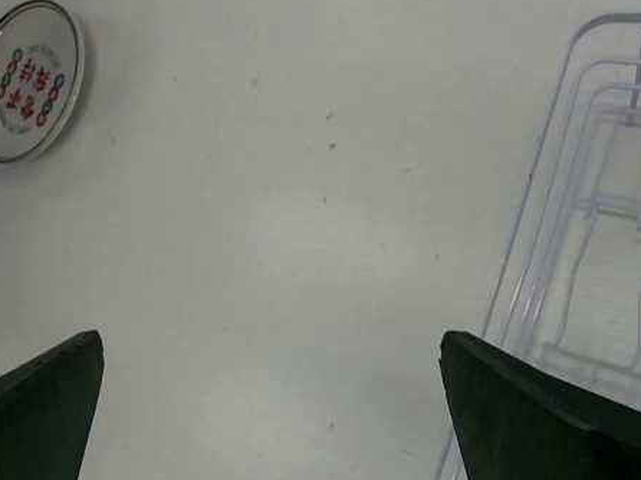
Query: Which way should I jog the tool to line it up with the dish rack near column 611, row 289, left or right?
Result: Right.
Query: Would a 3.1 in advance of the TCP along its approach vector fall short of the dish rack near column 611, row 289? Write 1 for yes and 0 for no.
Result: 1
